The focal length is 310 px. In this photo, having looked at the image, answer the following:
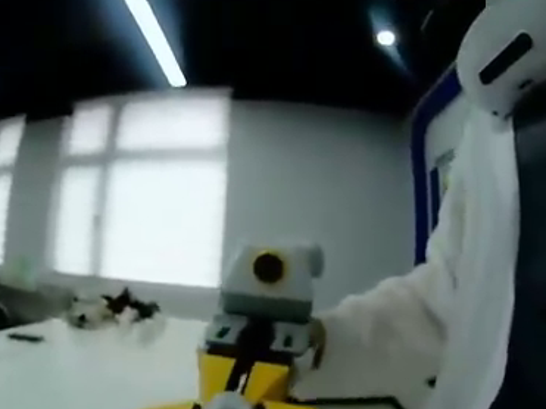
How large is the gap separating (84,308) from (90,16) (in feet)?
7.312

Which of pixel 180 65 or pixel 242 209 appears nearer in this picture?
pixel 180 65

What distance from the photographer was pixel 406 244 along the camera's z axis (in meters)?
2.453

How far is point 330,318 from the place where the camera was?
0.325 m

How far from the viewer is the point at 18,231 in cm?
227.2

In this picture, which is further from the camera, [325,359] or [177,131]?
[177,131]

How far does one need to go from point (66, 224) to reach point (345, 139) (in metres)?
2.543

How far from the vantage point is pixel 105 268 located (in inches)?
90.09

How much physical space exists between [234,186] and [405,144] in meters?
1.569

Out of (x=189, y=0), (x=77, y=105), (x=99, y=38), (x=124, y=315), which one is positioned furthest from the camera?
(x=77, y=105)

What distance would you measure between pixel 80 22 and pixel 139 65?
0.761 m

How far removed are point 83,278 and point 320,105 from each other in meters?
2.550

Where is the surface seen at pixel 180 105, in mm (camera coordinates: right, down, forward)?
(-783, -907, 2591)

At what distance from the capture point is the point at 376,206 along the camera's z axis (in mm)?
2501

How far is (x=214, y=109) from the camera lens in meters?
2.595

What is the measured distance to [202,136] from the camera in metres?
2.546

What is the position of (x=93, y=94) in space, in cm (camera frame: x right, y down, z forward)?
(-168.6, -116.7, 257.4)

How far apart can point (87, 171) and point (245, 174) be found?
4.646 feet

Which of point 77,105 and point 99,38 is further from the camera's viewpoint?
point 77,105

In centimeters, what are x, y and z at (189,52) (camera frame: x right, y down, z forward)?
(-67.4, -137.7, 245.8)

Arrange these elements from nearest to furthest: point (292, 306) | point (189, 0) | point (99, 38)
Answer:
point (292, 306) < point (189, 0) < point (99, 38)

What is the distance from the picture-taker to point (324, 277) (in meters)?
2.373

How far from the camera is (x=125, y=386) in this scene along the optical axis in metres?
0.706
